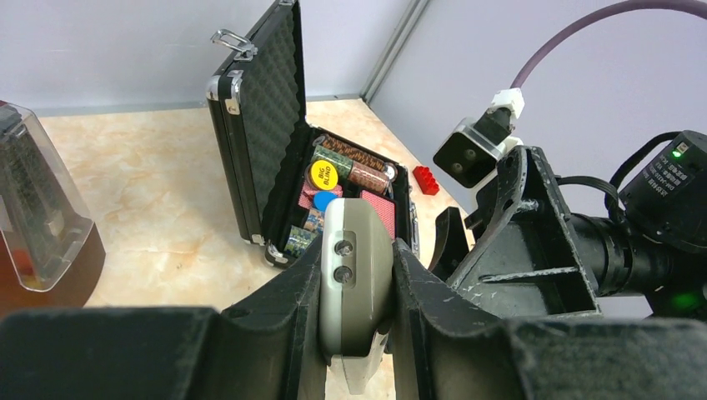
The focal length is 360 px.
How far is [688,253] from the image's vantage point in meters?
0.24

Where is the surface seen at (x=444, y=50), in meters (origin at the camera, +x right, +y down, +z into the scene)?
(0.186, -0.327, 0.783)

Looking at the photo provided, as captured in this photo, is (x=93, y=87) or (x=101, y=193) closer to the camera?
(x=101, y=193)

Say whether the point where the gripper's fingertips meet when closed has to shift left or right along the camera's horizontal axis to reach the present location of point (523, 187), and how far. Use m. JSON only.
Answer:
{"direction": "right", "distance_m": 0.089}

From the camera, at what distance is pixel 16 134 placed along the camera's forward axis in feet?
0.72

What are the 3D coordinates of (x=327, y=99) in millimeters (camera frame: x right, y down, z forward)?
(-76, -236, 847)

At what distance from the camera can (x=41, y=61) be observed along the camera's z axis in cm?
43.8

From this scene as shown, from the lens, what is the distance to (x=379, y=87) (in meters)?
0.93

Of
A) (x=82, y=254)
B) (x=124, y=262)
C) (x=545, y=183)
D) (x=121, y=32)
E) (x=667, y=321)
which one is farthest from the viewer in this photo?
(x=121, y=32)

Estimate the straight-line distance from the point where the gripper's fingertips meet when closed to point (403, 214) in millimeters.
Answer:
468

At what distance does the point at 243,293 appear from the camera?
0.42 m

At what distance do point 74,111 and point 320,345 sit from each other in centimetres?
57.5

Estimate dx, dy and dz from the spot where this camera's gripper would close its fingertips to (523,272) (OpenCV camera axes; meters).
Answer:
(0.081, 0.017, 0.027)

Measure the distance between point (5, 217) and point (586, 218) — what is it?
0.38 meters

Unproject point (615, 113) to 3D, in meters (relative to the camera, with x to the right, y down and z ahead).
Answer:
(0.434, -0.146, 0.603)

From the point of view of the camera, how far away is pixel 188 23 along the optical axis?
517mm

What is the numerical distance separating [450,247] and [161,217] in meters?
0.36

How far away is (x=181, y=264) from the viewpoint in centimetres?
41.1

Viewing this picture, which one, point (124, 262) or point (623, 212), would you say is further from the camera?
point (124, 262)

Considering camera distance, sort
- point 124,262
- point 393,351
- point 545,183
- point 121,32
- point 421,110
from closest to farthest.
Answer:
point 393,351
point 545,183
point 124,262
point 121,32
point 421,110

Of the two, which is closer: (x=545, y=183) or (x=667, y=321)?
(x=667, y=321)

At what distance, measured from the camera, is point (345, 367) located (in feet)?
0.35

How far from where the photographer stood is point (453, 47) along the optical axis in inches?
30.23

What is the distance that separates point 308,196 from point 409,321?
19.14 inches

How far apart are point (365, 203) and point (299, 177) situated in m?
0.45

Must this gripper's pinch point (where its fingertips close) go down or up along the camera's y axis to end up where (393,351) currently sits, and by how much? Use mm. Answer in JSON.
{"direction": "down", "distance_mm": 27}

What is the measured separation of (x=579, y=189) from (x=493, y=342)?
29.27 inches
